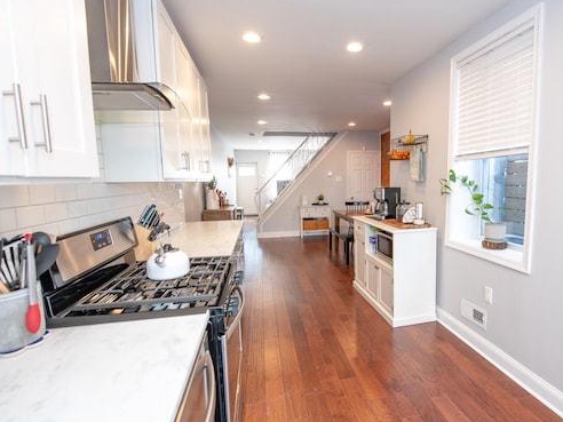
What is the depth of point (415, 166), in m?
3.346
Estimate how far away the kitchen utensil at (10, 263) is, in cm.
100.5
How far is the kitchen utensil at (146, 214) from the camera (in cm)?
165.6
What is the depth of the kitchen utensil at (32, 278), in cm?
101.0
